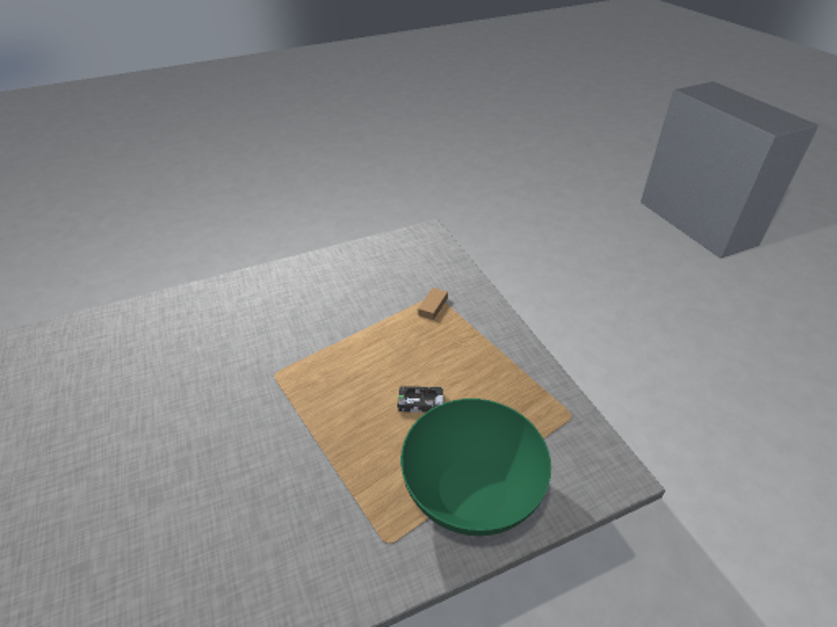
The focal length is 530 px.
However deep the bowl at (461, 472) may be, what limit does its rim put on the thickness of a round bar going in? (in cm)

21.3

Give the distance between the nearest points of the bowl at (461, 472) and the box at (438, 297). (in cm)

29.6

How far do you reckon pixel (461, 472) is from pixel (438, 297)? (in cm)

41.4

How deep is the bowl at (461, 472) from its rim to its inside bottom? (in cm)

8.9

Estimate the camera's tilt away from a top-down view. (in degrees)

47

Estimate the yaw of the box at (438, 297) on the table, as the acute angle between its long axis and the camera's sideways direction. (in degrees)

65

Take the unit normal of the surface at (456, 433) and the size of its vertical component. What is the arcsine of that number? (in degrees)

37

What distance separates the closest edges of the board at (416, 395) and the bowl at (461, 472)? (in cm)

6.9

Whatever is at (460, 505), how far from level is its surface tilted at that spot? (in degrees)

1

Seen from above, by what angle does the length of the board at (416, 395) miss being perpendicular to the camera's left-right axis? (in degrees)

85

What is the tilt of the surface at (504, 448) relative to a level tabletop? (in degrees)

49

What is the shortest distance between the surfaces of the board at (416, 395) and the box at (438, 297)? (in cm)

19.7

